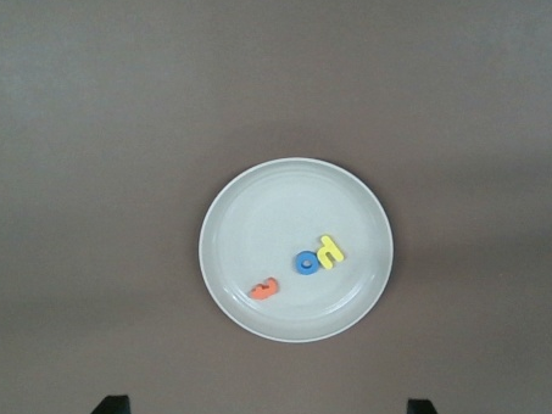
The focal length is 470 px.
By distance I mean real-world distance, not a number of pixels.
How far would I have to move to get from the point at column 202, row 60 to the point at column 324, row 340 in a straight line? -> 32.4cm
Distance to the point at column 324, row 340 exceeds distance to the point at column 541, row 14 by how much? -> 8.0cm
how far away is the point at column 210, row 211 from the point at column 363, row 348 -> 23.4cm
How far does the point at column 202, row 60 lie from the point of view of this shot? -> 47.3cm
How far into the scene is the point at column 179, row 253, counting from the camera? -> 51.4cm
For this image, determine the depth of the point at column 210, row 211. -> 47.3cm
